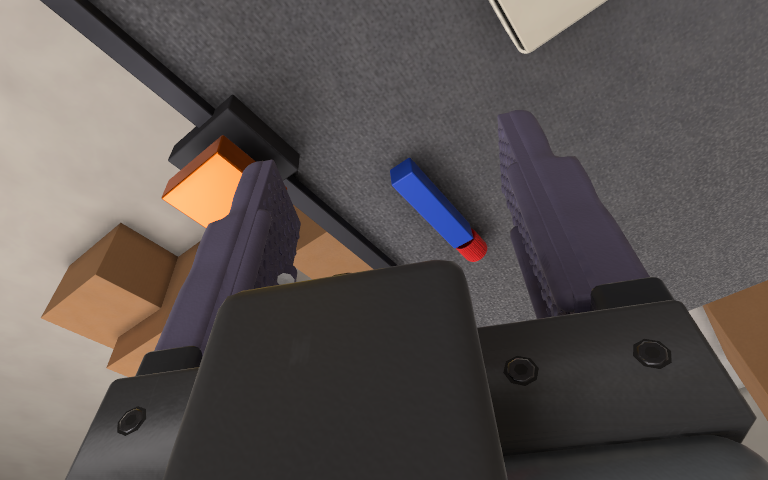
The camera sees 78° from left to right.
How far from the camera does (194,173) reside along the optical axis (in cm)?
44.0

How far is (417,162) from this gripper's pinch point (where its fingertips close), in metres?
0.410

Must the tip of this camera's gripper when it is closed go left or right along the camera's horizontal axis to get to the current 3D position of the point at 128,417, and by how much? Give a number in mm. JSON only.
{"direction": "left", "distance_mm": 43}

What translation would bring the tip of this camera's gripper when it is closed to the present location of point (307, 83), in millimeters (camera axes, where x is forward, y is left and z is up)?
(325, 80, 138)

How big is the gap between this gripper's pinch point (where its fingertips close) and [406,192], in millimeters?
393

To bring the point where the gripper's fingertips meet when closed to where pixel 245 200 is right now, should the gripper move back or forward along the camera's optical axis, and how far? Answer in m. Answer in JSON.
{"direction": "back", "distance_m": 0.021}

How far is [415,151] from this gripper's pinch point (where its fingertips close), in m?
0.401

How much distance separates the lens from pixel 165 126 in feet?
4.730

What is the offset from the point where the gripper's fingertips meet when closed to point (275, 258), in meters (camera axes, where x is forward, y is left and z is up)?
(-0.018, 0.034, -0.028)

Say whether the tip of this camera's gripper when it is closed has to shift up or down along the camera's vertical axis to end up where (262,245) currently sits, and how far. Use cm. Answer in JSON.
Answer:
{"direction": "down", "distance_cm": 2.4}

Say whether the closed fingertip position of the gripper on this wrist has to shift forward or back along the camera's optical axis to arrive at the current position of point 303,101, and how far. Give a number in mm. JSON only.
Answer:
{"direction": "forward", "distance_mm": 338}

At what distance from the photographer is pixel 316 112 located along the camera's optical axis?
0.505 m

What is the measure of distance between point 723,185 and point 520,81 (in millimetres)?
338

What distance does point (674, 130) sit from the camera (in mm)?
551

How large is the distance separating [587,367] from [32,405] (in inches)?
129.46

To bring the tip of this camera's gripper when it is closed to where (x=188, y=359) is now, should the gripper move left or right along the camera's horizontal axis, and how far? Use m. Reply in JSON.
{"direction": "left", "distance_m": 0.041}

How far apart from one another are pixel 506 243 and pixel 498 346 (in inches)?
24.30

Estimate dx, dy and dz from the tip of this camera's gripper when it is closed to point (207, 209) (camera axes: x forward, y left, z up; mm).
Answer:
(314, 179, 8)

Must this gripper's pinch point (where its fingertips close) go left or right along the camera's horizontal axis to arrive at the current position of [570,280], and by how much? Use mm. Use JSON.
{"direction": "right", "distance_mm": 33}

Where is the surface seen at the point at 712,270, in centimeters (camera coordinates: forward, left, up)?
(74.2, -51.7, -4.8)
